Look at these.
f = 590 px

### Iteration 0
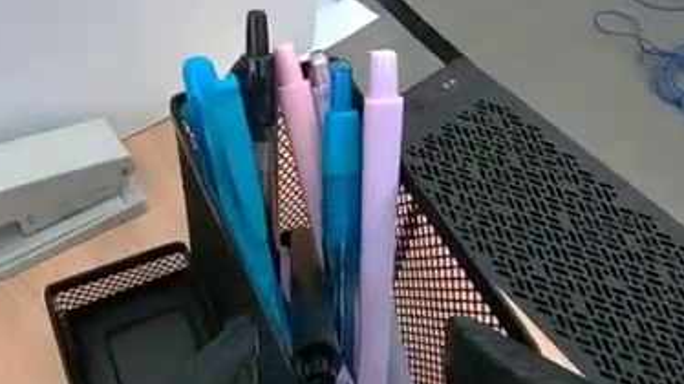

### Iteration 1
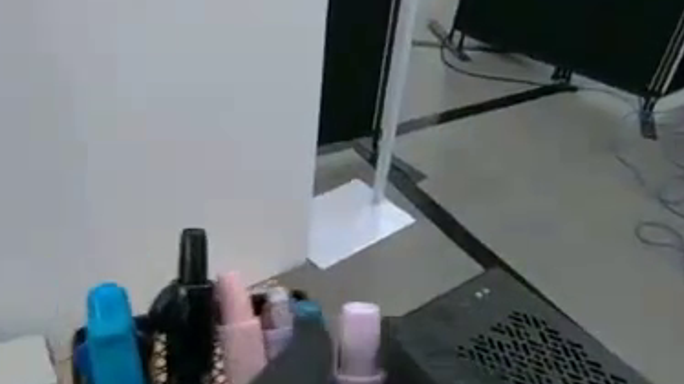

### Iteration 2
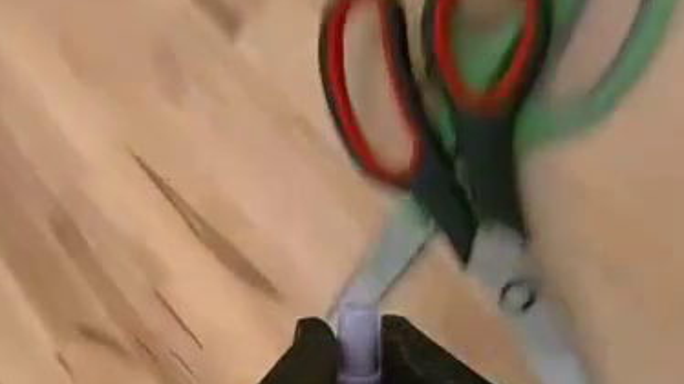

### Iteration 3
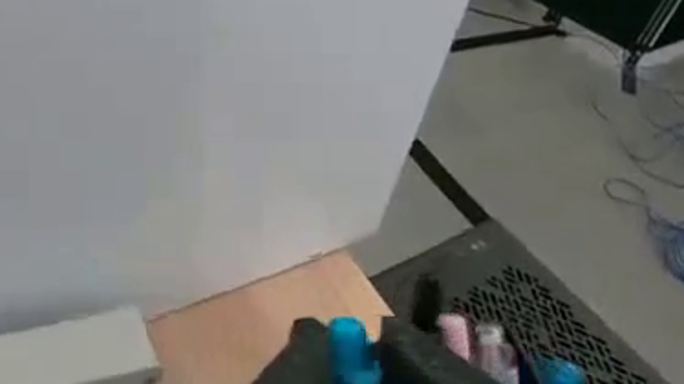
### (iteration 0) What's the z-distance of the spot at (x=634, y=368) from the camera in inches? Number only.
22.3

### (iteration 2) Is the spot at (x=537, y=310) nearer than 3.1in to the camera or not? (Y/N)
N

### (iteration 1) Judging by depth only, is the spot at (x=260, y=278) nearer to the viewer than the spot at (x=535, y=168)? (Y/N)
Y

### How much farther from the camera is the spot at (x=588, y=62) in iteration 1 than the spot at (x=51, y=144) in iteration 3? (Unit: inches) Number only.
94.8

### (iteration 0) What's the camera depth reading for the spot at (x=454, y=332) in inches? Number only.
4.0

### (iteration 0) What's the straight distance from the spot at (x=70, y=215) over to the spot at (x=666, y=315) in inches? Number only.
22.9

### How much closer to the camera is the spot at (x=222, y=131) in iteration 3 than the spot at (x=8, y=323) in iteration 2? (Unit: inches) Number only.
4.5

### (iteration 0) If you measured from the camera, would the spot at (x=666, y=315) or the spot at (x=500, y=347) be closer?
spot at (x=500, y=347)

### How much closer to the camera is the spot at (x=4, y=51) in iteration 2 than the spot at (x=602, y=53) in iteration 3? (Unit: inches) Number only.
85.3

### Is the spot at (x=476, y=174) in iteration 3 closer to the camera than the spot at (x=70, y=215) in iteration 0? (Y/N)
N

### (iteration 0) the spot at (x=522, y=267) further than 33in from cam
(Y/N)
N

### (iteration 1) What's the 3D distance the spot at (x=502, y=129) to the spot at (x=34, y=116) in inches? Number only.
85.5

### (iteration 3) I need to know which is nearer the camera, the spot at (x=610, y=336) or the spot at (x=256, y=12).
spot at (x=256, y=12)

